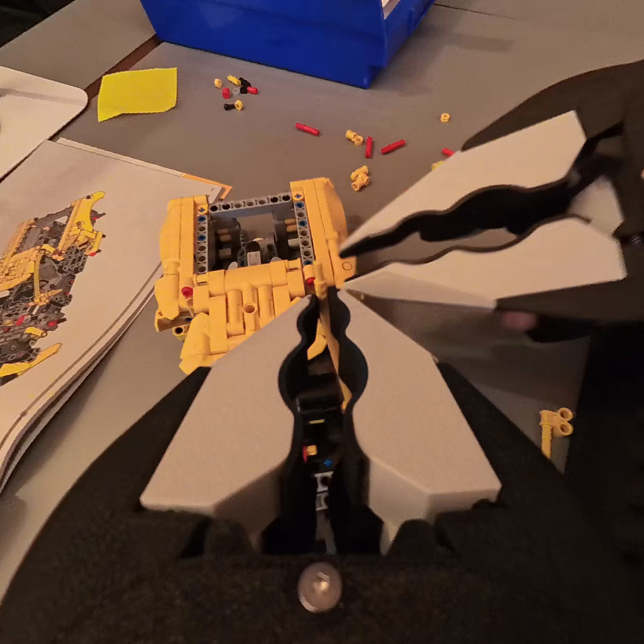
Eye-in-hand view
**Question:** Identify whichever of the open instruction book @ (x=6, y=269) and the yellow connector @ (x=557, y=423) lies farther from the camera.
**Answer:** The open instruction book.

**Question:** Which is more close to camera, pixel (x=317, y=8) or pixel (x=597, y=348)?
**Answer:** Pixel (x=597, y=348).

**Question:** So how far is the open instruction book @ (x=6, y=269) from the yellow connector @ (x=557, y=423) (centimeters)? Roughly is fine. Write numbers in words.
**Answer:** Thirty-nine centimetres.

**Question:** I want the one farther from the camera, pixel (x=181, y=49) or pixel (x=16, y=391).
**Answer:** Pixel (x=181, y=49).

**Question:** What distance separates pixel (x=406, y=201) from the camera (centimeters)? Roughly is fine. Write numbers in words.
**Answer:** Fifteen centimetres.

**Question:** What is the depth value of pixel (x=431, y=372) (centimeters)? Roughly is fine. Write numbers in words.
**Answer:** Nine centimetres.

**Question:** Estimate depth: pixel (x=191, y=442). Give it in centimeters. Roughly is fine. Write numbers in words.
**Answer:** Seven centimetres.

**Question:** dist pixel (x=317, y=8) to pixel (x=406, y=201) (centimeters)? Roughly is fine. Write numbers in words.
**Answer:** Twenty-eight centimetres.

